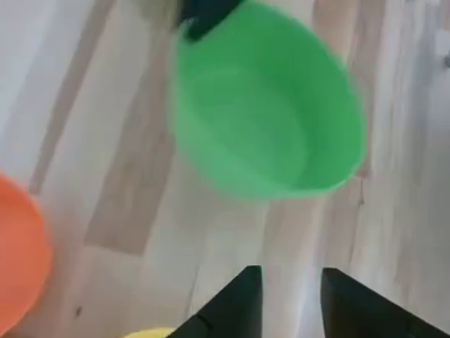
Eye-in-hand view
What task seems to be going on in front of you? Moving or sorting colored bowls
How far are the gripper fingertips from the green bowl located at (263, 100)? approx. 20.0 cm
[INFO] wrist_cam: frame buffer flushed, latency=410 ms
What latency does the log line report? 410 ms
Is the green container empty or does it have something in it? It looks empty
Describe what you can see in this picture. A green bowl is touched by something dark at the top of the view, above a striped wooden surface, with parts of an orange object and a yellow object at the edges and two dark gripper fingers at the bottom.
